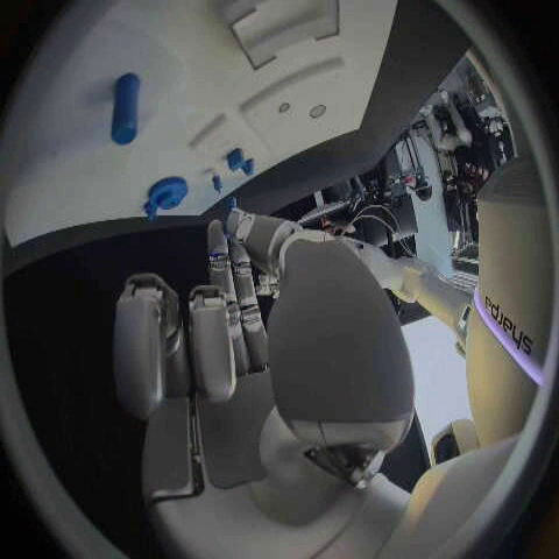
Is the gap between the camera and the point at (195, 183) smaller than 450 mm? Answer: yes
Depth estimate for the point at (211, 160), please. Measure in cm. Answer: 18
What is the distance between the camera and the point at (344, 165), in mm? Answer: 405
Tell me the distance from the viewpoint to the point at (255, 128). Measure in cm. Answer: 16
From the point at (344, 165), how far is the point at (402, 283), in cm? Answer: 36
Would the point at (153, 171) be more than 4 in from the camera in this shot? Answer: yes
